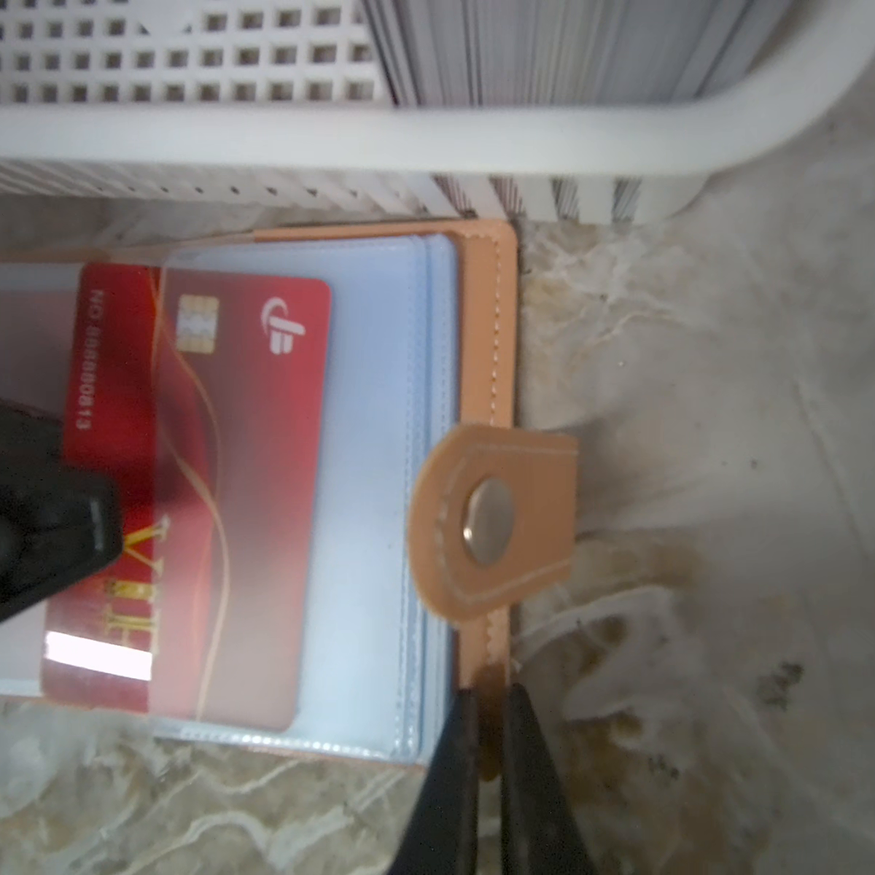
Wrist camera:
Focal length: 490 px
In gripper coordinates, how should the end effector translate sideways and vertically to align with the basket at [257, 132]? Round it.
Left by 3 cm, then up by 9 cm.
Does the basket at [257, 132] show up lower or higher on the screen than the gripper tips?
Higher.
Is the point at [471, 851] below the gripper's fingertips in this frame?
Yes.
